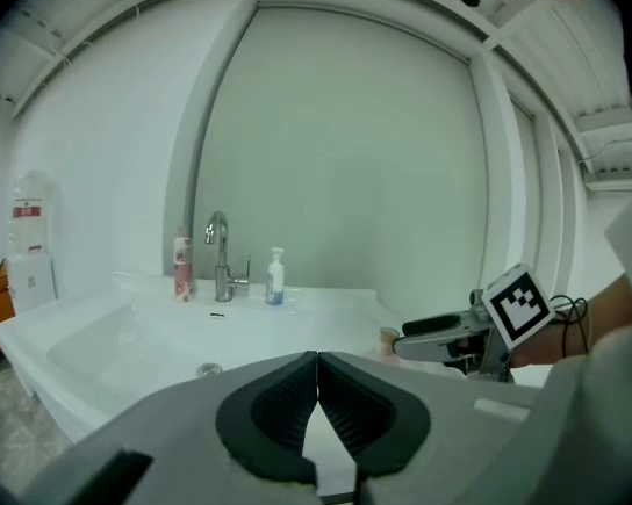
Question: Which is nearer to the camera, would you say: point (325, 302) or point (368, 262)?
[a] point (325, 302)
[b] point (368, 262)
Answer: a

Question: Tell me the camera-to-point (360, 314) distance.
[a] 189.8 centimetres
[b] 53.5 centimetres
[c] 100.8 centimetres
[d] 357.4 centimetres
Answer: b

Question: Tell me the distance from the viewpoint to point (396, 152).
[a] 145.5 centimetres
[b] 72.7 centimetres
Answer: b

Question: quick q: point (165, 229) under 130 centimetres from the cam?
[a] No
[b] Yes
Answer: b

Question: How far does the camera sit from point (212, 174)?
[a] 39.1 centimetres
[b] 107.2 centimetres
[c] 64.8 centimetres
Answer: c

